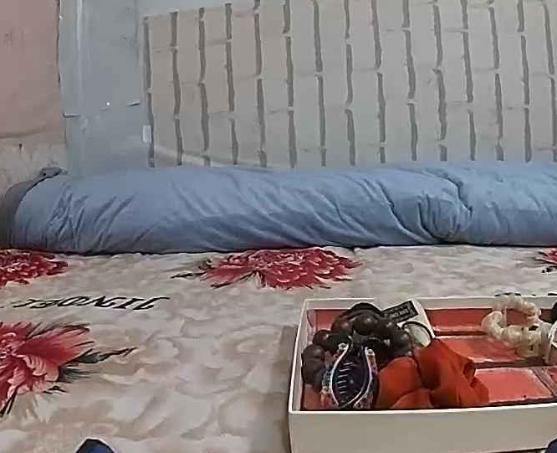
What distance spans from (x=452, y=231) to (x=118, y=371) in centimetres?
69.0

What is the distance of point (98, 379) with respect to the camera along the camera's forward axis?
16.90 inches

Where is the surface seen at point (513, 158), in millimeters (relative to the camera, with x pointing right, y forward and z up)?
(640, 1315, 202)

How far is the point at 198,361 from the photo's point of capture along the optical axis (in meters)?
0.47

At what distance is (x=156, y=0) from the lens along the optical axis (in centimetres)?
141.0

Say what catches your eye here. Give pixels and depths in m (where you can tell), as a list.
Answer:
- white tray [503, 432]: 0.278 m
- orange scrunchie [441, 373]: 0.302 m
- floral blanket [177, 436]: 0.335 m
- pale bead bracelet [516, 327]
- rolled blue quilt [411, 206]: 0.949 m

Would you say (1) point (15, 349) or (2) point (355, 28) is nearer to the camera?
(1) point (15, 349)

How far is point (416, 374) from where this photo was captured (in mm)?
322

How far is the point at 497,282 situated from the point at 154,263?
23.52 inches

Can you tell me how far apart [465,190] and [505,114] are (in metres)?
0.48

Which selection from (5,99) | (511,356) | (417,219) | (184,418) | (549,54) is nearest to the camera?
(184,418)

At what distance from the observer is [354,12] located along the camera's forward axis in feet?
4.37

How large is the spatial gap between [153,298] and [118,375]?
273 millimetres

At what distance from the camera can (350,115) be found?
4.501ft

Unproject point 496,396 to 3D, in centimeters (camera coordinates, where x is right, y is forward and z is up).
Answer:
(16.6, 35.4, -12.7)

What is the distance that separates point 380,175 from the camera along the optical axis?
1020 millimetres

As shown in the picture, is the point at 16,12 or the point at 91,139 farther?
the point at 91,139

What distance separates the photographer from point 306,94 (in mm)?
1383
